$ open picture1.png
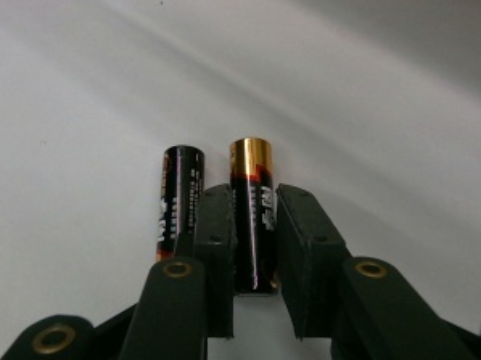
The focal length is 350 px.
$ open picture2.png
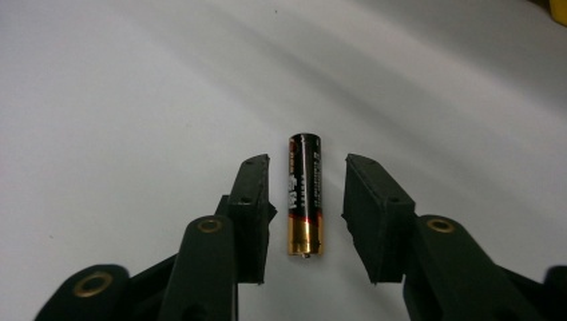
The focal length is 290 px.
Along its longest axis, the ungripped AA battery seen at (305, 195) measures 5 centimetres.
